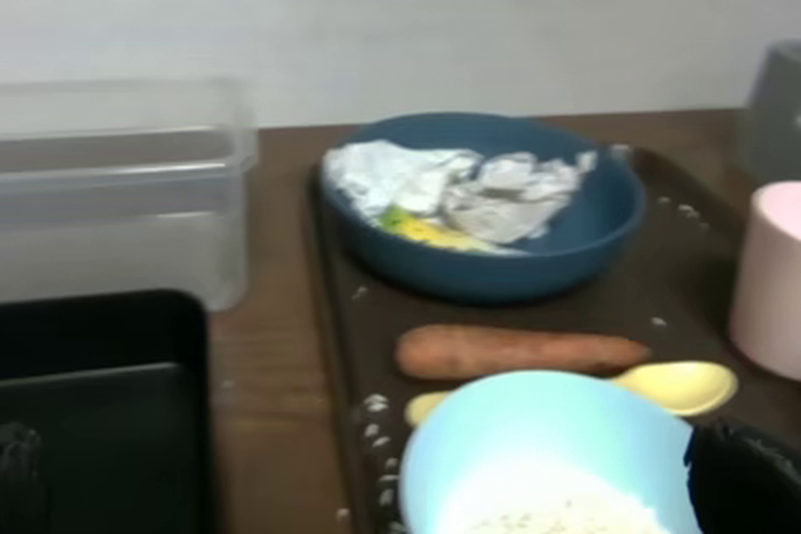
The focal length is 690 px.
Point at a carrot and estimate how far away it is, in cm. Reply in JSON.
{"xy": [446, 352], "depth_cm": 33.1}
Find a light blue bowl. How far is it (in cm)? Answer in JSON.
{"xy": [524, 423], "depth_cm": 28.0}
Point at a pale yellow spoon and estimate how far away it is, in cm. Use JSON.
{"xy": [688, 385], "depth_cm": 33.1}
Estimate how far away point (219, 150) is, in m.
0.454
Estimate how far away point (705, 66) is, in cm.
67.0
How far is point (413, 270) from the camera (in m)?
0.380
